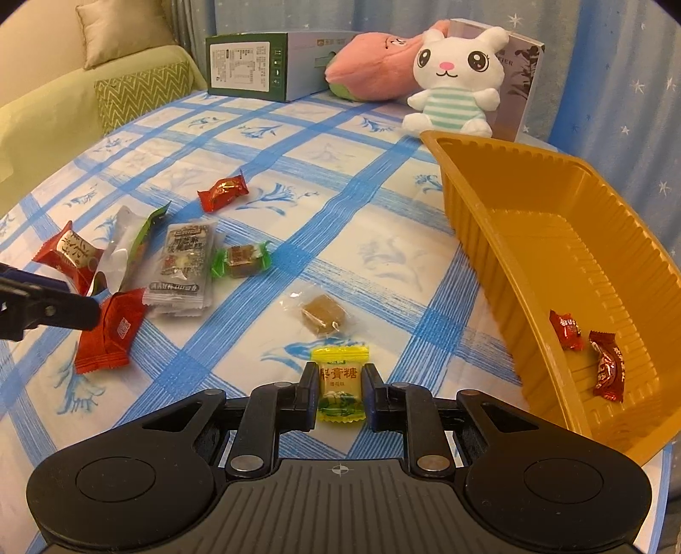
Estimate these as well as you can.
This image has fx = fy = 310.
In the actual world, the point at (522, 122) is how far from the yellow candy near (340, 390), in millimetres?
453 mm.
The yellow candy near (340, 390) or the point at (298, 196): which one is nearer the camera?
The yellow candy near (340, 390).
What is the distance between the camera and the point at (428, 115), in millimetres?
345 mm.
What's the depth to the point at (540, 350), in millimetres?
118 mm.
